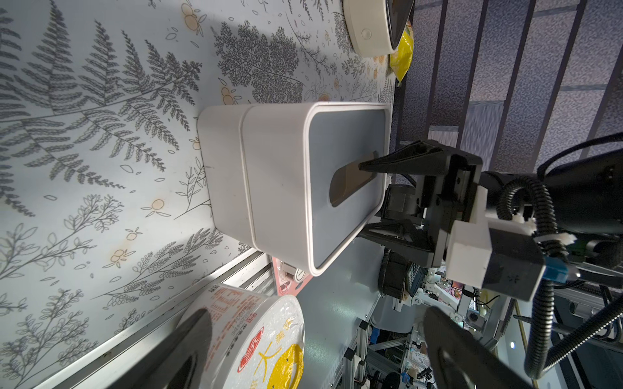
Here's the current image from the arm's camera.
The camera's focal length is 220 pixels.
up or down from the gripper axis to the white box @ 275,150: up
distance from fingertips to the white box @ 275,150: 4 inches
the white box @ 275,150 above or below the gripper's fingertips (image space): above
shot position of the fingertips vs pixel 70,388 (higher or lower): higher
